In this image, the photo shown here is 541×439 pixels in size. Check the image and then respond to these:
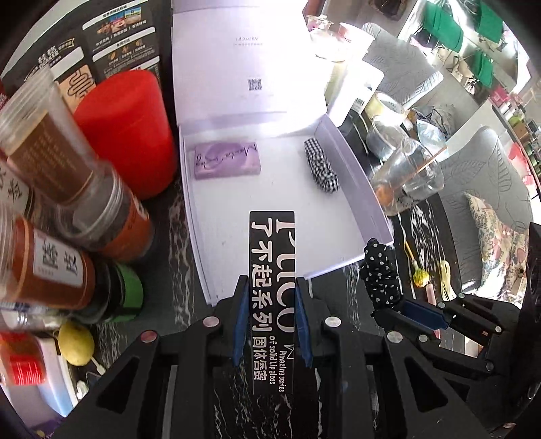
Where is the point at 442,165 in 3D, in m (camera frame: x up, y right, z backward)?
(0.191, 0.526, -0.446)

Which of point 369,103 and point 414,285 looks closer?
point 414,285

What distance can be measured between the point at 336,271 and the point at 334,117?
11.15 inches

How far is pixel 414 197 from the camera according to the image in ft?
0.755

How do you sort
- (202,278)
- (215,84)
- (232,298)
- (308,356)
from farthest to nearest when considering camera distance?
(215,84), (202,278), (232,298), (308,356)

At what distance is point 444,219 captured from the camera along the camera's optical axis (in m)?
0.336

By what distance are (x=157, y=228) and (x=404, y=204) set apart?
1.122 feet

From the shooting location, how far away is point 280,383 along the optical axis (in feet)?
0.337

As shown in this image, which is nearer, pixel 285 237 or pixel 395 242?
pixel 285 237

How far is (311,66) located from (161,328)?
42.8 centimetres

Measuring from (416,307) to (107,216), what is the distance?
26.7 cm

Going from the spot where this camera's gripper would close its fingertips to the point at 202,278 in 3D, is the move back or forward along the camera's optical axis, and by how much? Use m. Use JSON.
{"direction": "forward", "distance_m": 0.046}

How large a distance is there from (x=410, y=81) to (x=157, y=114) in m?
0.666

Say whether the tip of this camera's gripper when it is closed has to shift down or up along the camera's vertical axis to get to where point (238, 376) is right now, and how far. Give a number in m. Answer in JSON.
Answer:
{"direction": "down", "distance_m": 0.138}

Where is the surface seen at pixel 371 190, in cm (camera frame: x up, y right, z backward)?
(4.9, 13.2, -24.3)

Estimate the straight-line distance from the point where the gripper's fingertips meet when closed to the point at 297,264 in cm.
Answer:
12.6

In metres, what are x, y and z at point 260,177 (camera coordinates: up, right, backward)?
(0.072, -0.013, -0.284)

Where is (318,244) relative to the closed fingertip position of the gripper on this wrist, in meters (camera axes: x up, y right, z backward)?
(0.014, 0.064, -0.134)

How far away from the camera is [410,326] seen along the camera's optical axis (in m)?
0.111

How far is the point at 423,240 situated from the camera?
303mm

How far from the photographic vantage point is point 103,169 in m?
0.133

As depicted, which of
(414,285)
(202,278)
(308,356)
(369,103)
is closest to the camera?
(308,356)

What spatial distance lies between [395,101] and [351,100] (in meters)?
0.212

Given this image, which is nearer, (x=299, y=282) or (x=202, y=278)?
(x=299, y=282)

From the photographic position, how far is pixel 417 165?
0.250m

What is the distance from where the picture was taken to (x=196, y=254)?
0.606 feet

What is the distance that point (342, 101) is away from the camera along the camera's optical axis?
0.304 metres
